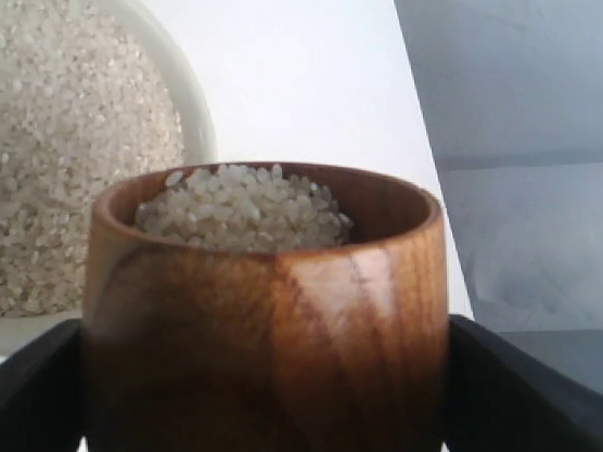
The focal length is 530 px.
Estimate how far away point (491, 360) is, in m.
0.091
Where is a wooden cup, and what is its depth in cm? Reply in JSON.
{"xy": [268, 346], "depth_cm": 7.5}
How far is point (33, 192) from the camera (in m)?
0.175
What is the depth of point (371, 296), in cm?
7.9
